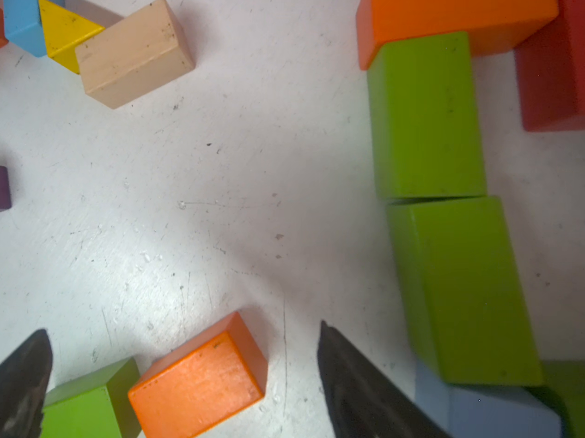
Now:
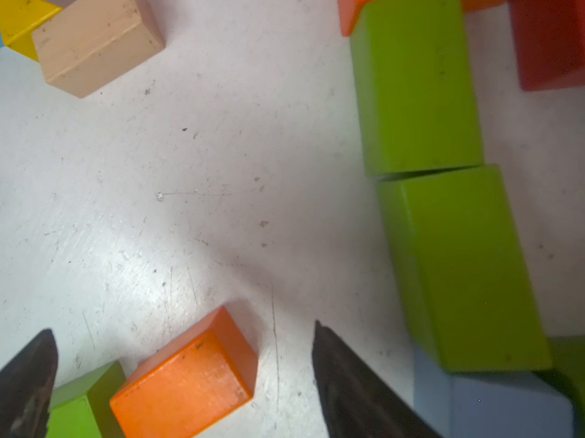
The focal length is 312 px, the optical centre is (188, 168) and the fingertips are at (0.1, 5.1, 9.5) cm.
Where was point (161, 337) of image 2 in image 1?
[176, 338]
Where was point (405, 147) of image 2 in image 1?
[414, 175]
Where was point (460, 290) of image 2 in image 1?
[460, 308]
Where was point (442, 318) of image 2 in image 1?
[443, 333]
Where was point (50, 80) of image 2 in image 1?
[89, 92]
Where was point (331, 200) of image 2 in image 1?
[343, 219]
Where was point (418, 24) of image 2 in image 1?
[431, 66]
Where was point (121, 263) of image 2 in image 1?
[142, 265]
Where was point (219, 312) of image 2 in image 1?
[233, 316]
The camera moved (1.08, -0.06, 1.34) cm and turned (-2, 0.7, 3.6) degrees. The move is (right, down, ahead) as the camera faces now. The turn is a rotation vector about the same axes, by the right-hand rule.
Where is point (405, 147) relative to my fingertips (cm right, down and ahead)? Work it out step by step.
Same point in image 1: (414, 175)
Lens distortion: small
Corrected for the turn = (414, 175) rotated by (2, -0.7, -3.6) degrees = (408, 150)
Shift in x = 408 - 405 = 3 px, too small to triangulate
Depth ≈ 11.3 cm
Right of the camera = (x - centre x) · depth / focal length = (405 - 188) · 11.3 / 312 = 7.9 cm
Down from the camera = (y - centre y) · depth / focal length = (147 - 168) · 11.3 / 312 = -0.8 cm
From the fingertips = (right, down, depth) - fingertips = (7.9, -0.8, 11.3) - (0.1, 5.1, 9.5) = (7.8, -5.9, 1.8) cm
Between the fingers? no
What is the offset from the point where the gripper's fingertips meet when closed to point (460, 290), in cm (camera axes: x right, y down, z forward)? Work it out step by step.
Same point in image 1: (460, 308)
Lens distortion: small, but non-square pixels can throw off triangulation
Depth ≈ 10.5 cm
Right of the camera ≈ 9.2 cm
Down from the camera ≈ 3.8 cm
From the fingertips = (right, down, depth) - fingertips = (9.2, 3.8, 10.5) - (0.1, 5.1, 9.5) = (9.1, -1.3, 1.0) cm
Between the fingers? no
